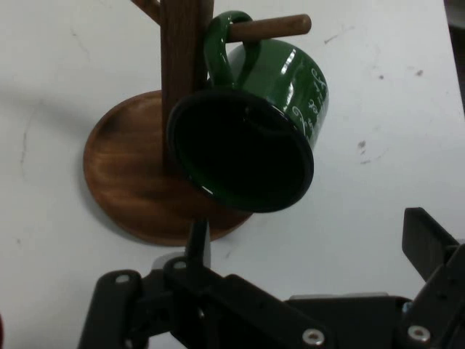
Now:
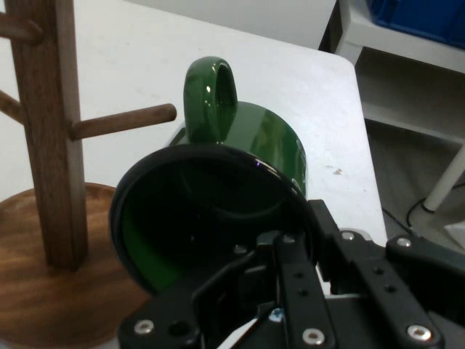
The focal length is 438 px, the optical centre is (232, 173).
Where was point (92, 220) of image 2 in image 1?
hidden
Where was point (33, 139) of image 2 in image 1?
[167, 41]
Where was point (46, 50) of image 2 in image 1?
out of view
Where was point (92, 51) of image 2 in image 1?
out of view
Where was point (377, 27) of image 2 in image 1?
out of view
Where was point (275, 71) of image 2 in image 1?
out of view
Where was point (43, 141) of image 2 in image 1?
[177, 43]
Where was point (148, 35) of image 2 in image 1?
out of view
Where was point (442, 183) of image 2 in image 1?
out of view
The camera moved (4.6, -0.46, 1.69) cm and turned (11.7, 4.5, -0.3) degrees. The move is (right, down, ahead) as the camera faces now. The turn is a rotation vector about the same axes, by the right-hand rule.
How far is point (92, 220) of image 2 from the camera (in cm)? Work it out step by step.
Match in image 1: hidden, so can't triangulate
Estimated depth ≈ 33.7 cm
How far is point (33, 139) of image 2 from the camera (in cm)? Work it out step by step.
Match in image 1: (167, 41)
Lens distortion: small
Corrected for the turn = (167, 41) rotated by (-11.7, -4.5, 0.3) degrees = (135, 133)
Shift in x = 135 − 33 = 102 px
Pixels from centre = 135 − 232 = -97 px
Depth = (focal length × move right − pixels from centre × move ahead) ÷ shift = (438 × 4.6 − (-97) × 1.69) ÷ 102 = (2014.8 − (-163.93)) ÷ 102 = 2178.73 ÷ 102 = 21.4 cm
